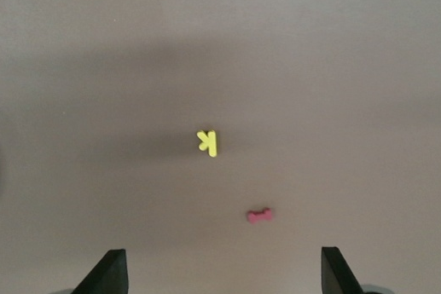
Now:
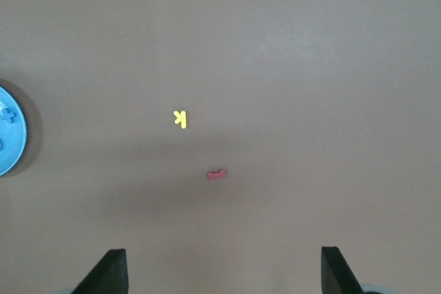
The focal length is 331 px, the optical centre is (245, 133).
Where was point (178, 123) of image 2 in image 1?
[205, 150]
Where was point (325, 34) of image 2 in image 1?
[435, 10]
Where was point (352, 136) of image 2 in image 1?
out of view
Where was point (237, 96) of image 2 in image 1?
[293, 109]
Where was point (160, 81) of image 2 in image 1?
[175, 88]
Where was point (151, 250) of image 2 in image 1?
out of view
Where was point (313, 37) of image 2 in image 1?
[416, 15]
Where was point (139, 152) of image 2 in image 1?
[148, 191]
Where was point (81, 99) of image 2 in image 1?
[52, 118]
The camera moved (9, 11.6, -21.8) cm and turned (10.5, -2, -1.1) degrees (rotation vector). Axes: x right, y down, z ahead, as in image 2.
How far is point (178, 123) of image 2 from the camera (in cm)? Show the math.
In image 1: (205, 150)
Lens distortion: small
With the camera's turn undone = (205, 150) rotated by (-10.5, 2, 1.1) degrees = (215, 211)
Disparity in y = 211 − 123 = 88 px
Pixels from centre = 211 − 133 = 78 px
Depth = (focal length × move down − pixels from centre × move ahead) / disparity = (331 × 11.6 − 78 × (-21.8)) / 88 = (3839.6 − (-1700.4)) / 88 = 5540 / 88 = 63.0 cm
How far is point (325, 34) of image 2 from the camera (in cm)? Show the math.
In image 1: (435, 10)
Lens distortion: small
With the camera's turn undone = (435, 10) rotated by (-10.5, 2, 1.1) degrees = (443, 77)
Disparity in x = 443 − 325 = 118 px
Pixels from centre = 443 − 245 = 198 px
Depth = (focal length × move right − pixels from centre × move ahead) / disparity = (331 × 9 − 198 × (-21.8)) / 118 = (2979 − (-4316.4)) / 118 = 7295.4 / 118 = 61.8 cm
